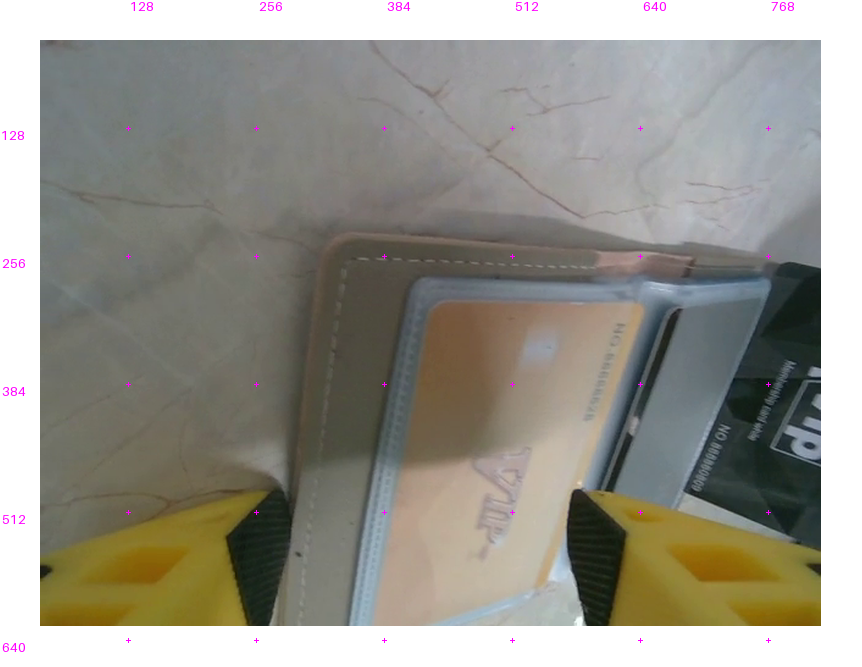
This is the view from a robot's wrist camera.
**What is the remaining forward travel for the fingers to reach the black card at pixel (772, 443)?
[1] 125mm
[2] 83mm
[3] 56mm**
[3]

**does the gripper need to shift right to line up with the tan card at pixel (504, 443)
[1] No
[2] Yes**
[2]

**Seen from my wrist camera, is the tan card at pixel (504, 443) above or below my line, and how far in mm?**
Up: 5mm

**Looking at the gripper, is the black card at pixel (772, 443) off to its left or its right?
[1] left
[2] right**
[2]

